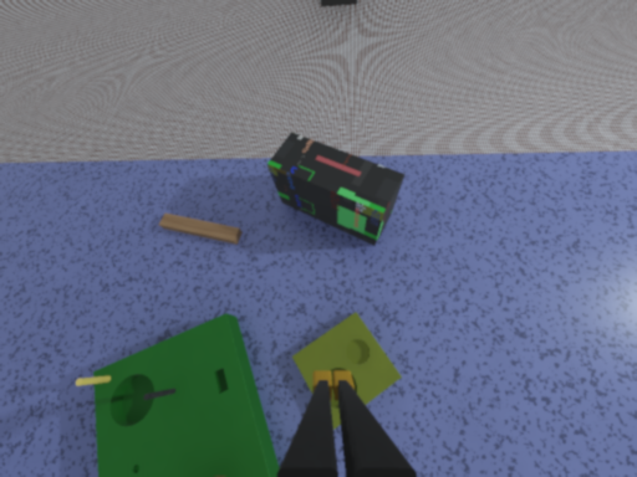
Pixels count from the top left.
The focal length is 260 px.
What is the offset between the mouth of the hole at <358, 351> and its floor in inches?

0.2

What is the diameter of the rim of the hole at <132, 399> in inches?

1.8

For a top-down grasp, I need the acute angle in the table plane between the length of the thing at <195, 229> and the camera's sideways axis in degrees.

14

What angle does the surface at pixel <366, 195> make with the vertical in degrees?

90

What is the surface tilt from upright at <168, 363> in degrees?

90

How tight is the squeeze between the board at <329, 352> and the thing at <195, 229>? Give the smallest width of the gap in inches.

6.4

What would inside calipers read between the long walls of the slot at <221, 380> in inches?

0.4

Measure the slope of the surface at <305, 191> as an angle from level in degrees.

90

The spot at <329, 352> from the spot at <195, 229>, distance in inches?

9.3

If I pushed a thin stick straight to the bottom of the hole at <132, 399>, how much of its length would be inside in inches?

0.6

